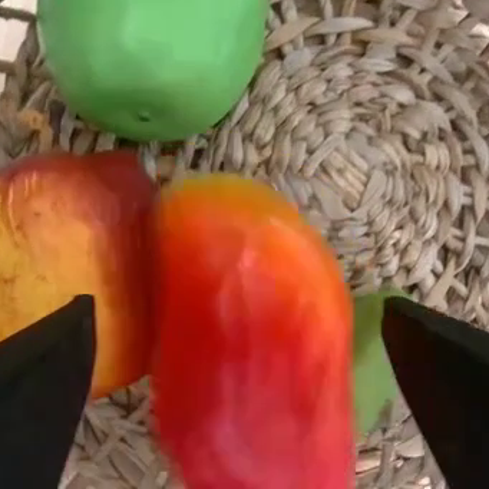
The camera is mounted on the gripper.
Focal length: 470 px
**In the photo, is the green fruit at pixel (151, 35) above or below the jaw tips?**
The green fruit at pixel (151, 35) appears above the jaw tips in the photo.

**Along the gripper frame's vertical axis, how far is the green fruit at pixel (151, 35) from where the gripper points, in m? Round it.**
Go 0.06 meters up.

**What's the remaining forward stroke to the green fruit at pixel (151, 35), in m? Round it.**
The green fruit at pixel (151, 35): 0.05 meters.

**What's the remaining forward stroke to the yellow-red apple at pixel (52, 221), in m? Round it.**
The yellow-red apple at pixel (52, 221): 0.03 meters.

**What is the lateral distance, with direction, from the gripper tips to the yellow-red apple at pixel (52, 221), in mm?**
I'd say 53 millimeters to the left.

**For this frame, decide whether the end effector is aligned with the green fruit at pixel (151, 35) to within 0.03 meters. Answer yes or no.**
No

